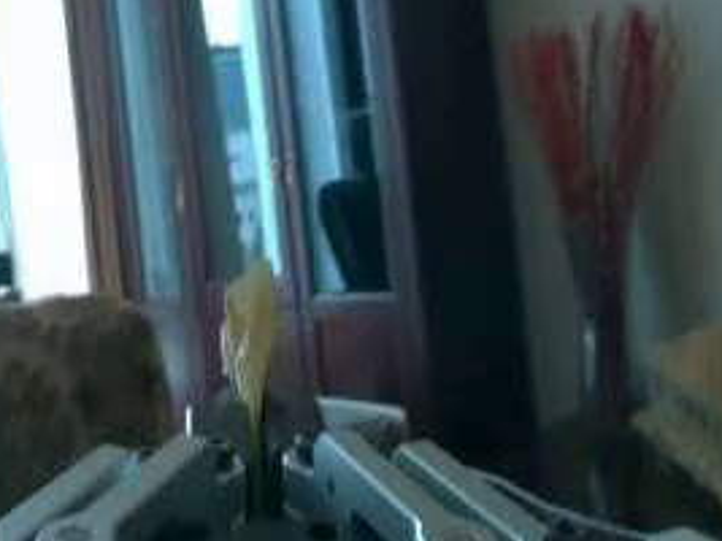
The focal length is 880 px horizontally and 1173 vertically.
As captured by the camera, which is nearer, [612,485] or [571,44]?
[612,485]

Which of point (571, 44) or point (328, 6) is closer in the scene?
point (571, 44)

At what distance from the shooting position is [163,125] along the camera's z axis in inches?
120.32

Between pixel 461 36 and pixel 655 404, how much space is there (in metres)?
0.889

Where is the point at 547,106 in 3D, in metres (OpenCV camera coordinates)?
(0.429, -0.296, 2.169)

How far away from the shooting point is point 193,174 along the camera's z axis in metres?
2.939

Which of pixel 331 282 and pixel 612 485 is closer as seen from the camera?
pixel 612 485

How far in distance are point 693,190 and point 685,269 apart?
0.140 metres

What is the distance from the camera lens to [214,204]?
9.509 feet

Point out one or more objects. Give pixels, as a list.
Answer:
- yellowish scrap [252, 331]

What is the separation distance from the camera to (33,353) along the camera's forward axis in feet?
4.387

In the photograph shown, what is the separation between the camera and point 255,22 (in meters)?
2.593

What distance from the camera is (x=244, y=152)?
276.6 centimetres

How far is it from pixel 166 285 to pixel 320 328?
0.875m

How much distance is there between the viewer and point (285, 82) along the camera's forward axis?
256.0cm

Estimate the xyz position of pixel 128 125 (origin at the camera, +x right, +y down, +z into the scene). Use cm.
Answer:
(-88.5, -41.3, 325.8)

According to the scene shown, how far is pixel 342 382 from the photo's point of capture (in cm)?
248.3

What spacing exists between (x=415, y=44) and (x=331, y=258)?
0.514 metres
